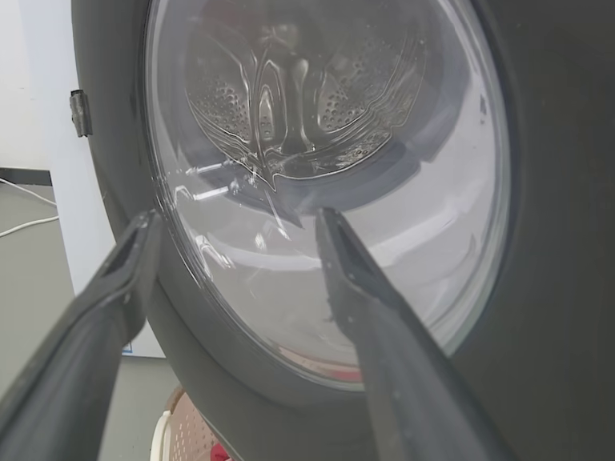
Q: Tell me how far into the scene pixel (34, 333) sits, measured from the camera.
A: It's 66 cm away.
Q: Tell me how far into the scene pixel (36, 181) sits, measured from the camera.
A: It's 104 cm away.
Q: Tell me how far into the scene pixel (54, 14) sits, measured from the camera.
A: It's 33 cm away.
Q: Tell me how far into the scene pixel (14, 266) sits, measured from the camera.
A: It's 78 cm away.
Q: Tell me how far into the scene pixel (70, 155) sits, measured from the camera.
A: It's 41 cm away.
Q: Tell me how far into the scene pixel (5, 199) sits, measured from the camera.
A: It's 97 cm away.
